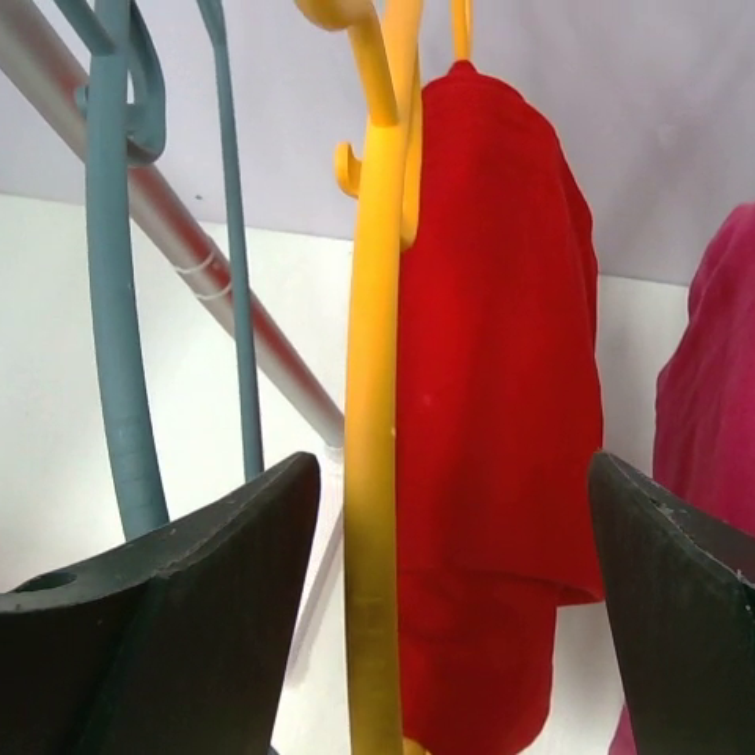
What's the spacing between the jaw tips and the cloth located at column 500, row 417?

Estimated at 0.051 m.

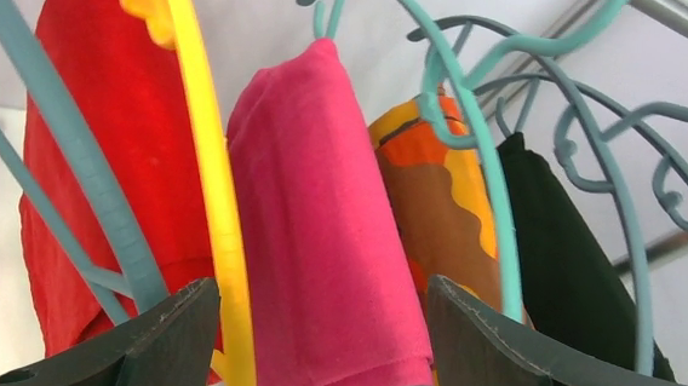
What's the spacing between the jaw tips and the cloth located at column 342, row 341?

Estimated at 0.126 m.

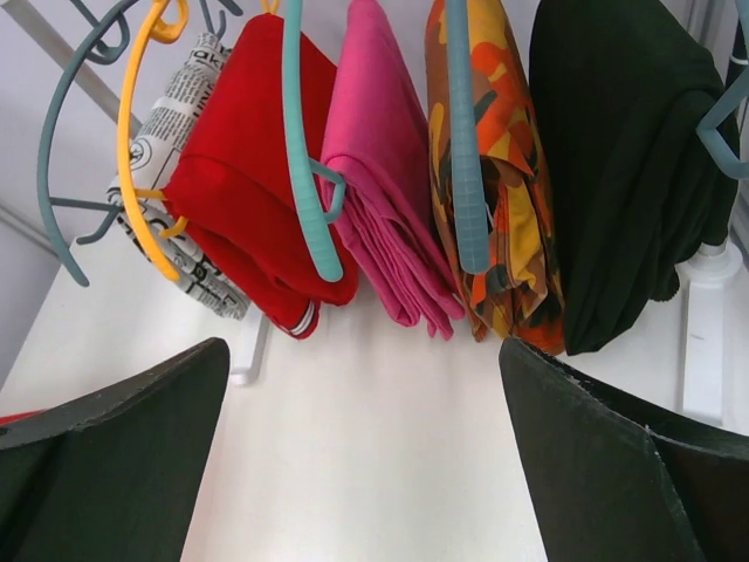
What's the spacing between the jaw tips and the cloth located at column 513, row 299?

Estimated at 0.261 m.

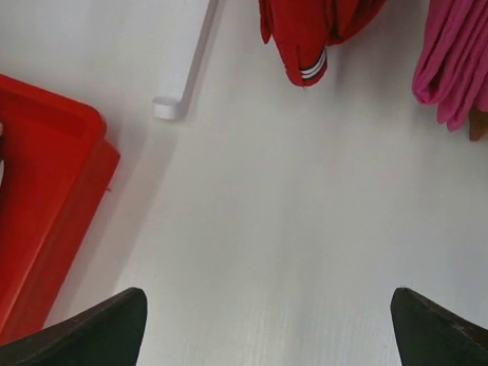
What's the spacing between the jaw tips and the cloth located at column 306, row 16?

Estimated at 0.224 m.

